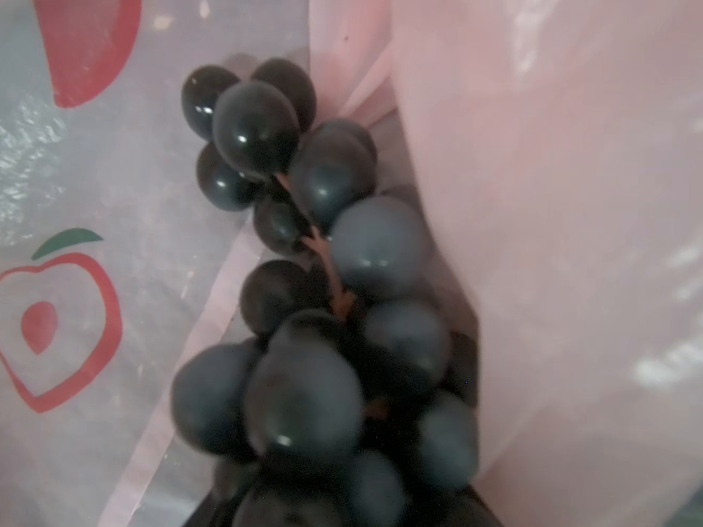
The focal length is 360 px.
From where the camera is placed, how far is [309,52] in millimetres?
105

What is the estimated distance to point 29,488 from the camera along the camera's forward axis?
114 millimetres

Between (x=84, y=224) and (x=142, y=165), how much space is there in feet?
0.088

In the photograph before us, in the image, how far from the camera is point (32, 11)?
0.390 feet

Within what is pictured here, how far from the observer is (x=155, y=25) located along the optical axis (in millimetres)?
112

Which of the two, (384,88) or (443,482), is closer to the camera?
(443,482)

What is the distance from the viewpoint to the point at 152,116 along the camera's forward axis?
0.112m

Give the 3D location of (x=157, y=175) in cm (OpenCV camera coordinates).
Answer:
(-6.0, -2.5, 11.1)

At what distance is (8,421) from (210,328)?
81mm

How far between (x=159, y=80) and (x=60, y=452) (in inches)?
4.62

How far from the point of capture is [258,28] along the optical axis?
107 millimetres

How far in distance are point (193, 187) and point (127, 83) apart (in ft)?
0.126

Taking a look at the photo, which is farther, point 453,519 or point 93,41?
point 93,41

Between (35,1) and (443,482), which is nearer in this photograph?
(443,482)

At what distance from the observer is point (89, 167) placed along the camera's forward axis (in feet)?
0.375

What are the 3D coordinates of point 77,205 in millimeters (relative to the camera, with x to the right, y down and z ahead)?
(-89, -17, 115)

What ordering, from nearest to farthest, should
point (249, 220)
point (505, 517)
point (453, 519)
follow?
point (453, 519) → point (505, 517) → point (249, 220)

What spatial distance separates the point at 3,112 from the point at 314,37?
108 millimetres

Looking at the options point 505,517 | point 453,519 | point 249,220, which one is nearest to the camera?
point 453,519

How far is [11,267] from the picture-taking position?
4.62 inches

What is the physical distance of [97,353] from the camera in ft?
0.367

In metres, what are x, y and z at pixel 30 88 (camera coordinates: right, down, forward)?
(-0.106, -0.054, 0.118)

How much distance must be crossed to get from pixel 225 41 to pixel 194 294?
0.072 metres
